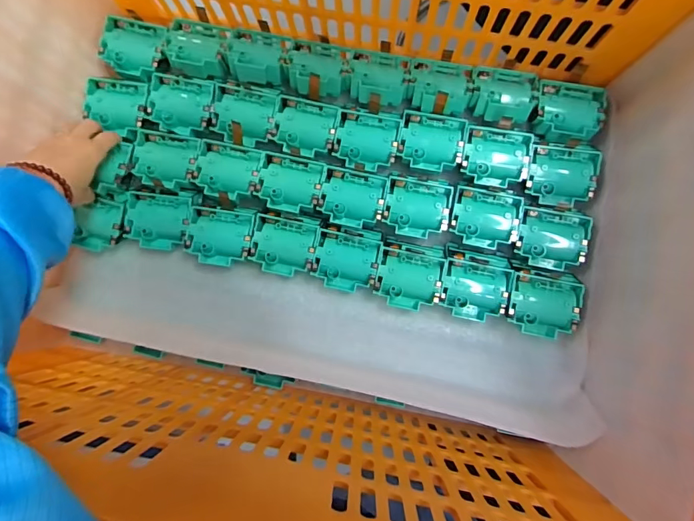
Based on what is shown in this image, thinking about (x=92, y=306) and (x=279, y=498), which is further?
(x=92, y=306)

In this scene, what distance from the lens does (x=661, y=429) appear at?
0.343 meters

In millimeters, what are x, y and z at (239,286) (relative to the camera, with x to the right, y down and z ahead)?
(-131, 32, 531)

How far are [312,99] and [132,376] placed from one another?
38.5cm

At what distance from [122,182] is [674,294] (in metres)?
0.563

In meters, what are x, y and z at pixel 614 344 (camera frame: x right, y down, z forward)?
(0.251, 0.079, 0.410)

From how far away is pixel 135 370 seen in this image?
0.525m

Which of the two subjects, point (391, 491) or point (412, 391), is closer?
point (391, 491)

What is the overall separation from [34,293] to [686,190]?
1.720ft

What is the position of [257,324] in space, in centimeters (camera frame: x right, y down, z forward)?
(-10.6, 7.6, 51.7)

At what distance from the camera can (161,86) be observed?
0.516 meters

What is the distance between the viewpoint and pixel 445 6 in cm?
43.1

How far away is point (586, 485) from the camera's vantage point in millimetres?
409

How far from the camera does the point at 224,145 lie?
0.515 meters

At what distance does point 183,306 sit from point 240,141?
207 millimetres

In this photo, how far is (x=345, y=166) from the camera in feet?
1.689

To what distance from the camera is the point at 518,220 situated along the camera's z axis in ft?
1.599

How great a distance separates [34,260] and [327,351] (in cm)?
29.5

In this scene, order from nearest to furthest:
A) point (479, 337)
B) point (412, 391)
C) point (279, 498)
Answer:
point (279, 498)
point (412, 391)
point (479, 337)

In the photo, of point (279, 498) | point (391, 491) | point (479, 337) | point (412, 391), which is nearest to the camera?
point (279, 498)

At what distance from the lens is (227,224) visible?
508 mm

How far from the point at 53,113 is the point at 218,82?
17.9 cm

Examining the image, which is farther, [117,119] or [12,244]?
[117,119]
